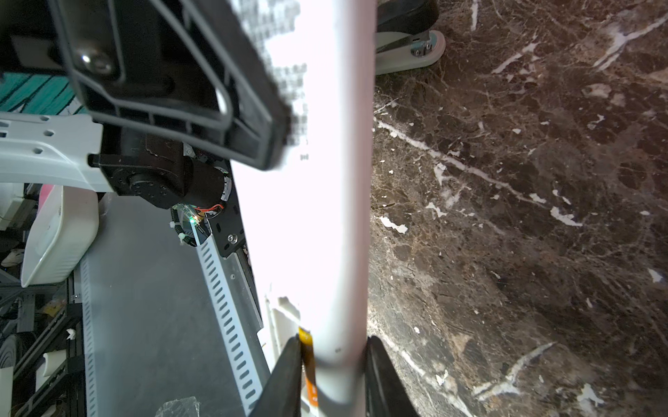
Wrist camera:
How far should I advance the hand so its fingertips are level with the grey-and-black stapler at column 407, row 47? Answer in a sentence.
Moving straight along its axis, the tool tip reaches the level of the grey-and-black stapler at column 407, row 47 after 255 mm.
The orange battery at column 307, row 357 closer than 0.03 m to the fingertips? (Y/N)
Y.
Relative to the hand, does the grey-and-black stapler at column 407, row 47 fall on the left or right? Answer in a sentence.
Horizontally, the grey-and-black stapler at column 407, row 47 is offset from the gripper to the right.
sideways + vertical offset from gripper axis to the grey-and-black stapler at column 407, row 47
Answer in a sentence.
Move the gripper 90 mm to the right and 128 mm up.
